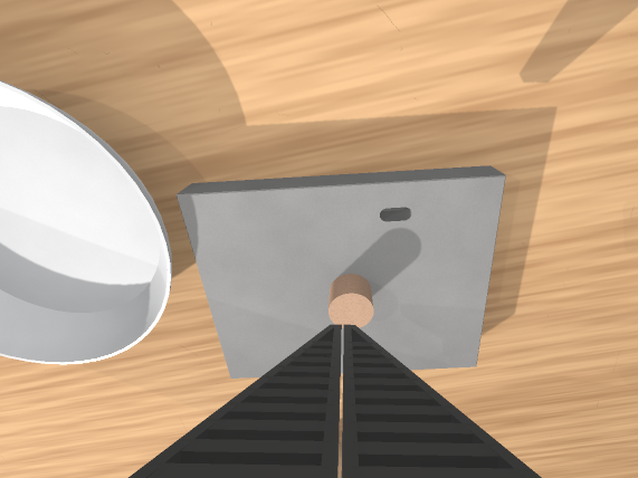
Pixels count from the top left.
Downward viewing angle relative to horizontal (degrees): 62°
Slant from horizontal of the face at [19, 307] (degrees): 49°
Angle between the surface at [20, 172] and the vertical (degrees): 90°
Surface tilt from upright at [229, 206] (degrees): 90°
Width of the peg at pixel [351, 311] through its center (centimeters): 2 cm
